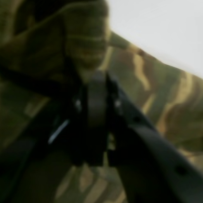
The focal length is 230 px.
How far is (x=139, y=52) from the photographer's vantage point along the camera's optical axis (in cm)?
18.8

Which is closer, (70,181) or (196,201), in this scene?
(196,201)

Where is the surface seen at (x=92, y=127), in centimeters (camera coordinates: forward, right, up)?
(9.7, -0.4, -1.1)

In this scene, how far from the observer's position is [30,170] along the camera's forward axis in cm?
6.5

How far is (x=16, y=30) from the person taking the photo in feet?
0.483

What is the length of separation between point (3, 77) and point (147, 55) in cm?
11.6

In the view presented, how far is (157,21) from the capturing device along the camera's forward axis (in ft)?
0.641

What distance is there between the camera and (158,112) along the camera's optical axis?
18.8cm

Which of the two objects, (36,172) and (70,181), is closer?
(36,172)

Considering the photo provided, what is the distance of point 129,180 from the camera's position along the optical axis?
0.087 m

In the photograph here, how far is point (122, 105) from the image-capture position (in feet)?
0.306

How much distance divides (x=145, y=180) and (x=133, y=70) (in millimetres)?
119

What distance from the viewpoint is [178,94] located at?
7.51 inches

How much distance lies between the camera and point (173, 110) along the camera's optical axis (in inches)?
7.55

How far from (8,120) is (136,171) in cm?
10.8

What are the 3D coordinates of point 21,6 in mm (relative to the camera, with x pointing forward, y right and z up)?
(147, -54, 64)

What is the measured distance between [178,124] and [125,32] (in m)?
0.091

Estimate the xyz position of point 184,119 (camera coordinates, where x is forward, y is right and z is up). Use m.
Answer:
(0.196, 0.071, -0.015)

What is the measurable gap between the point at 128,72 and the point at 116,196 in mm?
107
